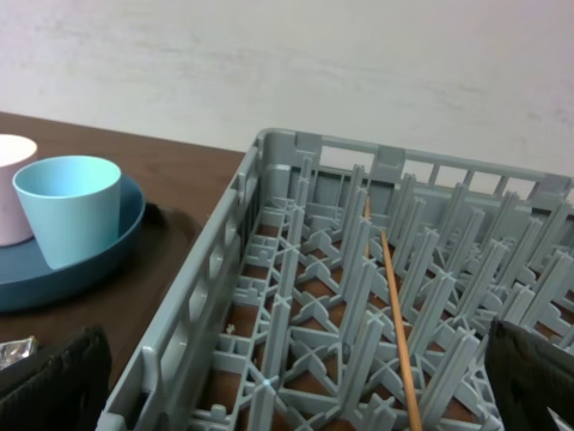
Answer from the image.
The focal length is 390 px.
**Suppose the photo fades out column by column, beginning on the left. Is the light blue cup gone before the middle of the picture?
Options: no | yes**
yes

**In the camera's view, which way, left or right, should the light blue cup be pushed to move it toward the gripper?
Options: left | right**
right

**For the part of the grey rack at (x=560, y=268) to be kept by the crop, which half of the frame should be trimmed off, left or right?
Options: right | left**
left

**Which side should I shove the grey rack at (x=560, y=268) from, left or right, so it slides out of the frame across the closer side edge?
Options: left | right**
left

